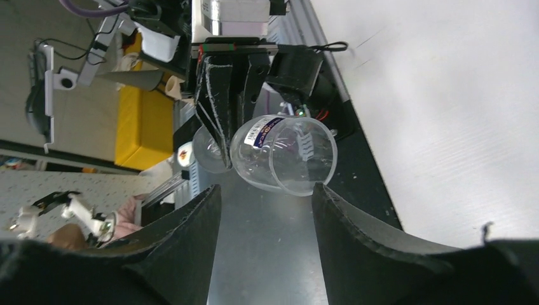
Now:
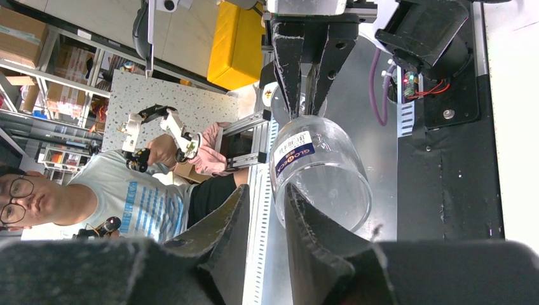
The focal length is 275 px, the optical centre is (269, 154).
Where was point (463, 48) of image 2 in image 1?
[328, 84]
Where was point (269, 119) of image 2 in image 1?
[188, 178]
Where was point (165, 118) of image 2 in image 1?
[68, 205]
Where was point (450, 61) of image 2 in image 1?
[322, 93]
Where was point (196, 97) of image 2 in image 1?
[104, 183]
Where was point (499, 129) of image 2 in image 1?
[368, 135]
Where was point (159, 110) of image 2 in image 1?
[59, 198]
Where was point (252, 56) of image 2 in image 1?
[160, 133]
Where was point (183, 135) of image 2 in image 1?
[94, 216]
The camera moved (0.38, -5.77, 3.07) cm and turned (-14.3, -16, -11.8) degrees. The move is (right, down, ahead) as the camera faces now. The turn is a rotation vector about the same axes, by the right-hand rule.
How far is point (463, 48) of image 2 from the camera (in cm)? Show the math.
Match in image 1: (328, 84)
Lens distortion: small
Without the rotation = (328, 84) rotated by (14.3, 16, 11.8) degrees = (452, 16)
Shift in y = 16 - 48 = -32 px
Pixels from centre = 16 - 154 = -138 px
Depth = (focal length * move down - pixels from centre * move ahead) / shift = (275 * (-5.77) - (-138) * 3.07) / (-32) = (-1586.75 - (-423.66)) / (-32) = -1163.09 / (-32) = 36.3 cm
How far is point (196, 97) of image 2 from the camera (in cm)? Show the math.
Match in image 1: (104, 183)
Lens distortion: small
Without the rotation = (104, 183) rotated by (14.3, 16, 11.8) degrees = (198, 91)
Shift in y = 91 - 97 = -6 px, too small to triangulate
Depth ≈ 258.8 cm
